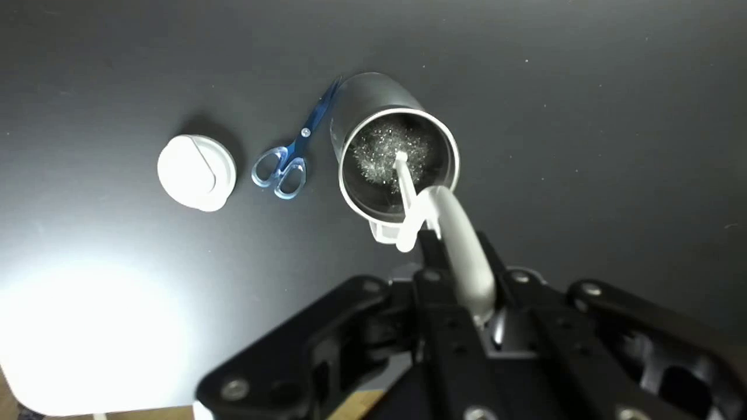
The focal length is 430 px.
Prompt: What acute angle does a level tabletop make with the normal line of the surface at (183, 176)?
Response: about 87 degrees

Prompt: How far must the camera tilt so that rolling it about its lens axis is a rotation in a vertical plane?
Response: about 66 degrees

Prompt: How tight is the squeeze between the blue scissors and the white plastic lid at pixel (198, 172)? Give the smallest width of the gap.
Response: about 0.02m

